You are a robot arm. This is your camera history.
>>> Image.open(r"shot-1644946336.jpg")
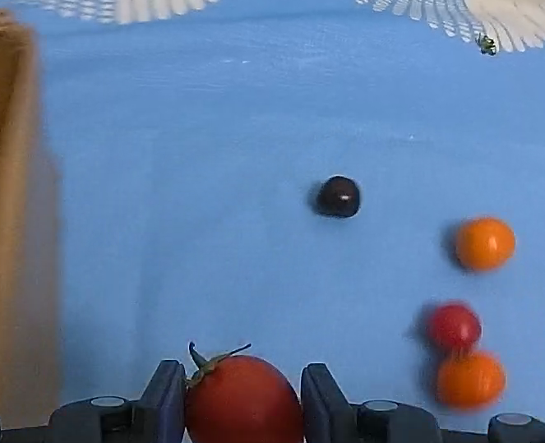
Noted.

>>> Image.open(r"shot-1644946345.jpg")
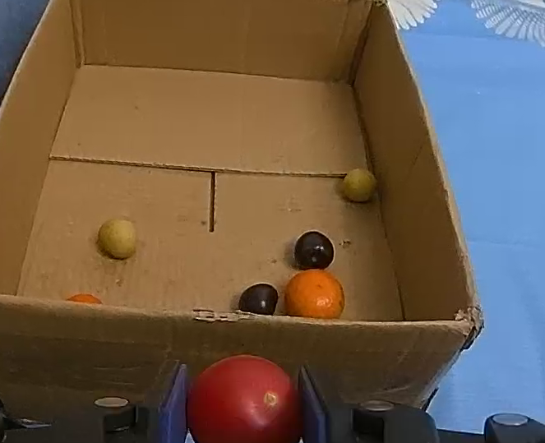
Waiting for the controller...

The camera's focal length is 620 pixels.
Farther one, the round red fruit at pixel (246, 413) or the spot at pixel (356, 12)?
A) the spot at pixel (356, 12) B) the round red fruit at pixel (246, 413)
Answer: A
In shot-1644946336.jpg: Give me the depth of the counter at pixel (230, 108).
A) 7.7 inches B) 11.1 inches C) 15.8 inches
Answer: C
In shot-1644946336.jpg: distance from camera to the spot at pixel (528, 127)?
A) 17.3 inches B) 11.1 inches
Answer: A
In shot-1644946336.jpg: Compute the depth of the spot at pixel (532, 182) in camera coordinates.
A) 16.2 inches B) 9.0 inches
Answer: A
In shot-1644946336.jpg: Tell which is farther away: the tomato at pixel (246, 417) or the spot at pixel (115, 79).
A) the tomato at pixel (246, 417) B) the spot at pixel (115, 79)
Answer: B
